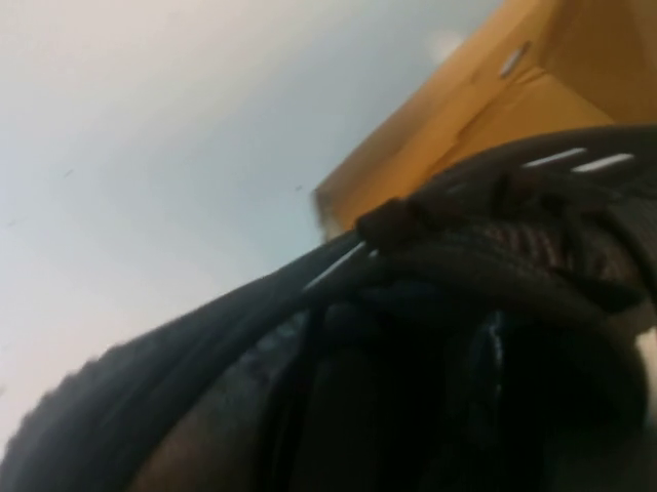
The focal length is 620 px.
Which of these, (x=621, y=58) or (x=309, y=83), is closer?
(x=621, y=58)

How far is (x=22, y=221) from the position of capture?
44.9 cm

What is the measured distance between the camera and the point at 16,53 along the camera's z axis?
49.0cm

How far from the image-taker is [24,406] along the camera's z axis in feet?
1.353

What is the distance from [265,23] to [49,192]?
207 millimetres

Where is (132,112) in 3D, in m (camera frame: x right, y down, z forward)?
(-0.141, -0.106, 0.468)

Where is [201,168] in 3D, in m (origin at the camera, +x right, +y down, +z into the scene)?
(-0.086, -0.062, 0.451)

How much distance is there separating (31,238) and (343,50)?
26.7 centimetres

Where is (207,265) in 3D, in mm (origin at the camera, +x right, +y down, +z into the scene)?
(-78, 9, 430)

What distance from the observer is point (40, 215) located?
1.476 feet

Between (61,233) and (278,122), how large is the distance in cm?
17.6

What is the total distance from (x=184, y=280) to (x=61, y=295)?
86mm

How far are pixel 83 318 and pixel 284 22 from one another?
0.877ft

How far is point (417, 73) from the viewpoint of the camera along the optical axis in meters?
0.460

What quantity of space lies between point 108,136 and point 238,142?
9.9 centimetres

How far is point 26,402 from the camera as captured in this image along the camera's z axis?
413 mm

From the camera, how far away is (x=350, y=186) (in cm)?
31.1

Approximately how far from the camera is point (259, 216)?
1.435 ft

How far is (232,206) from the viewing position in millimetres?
441
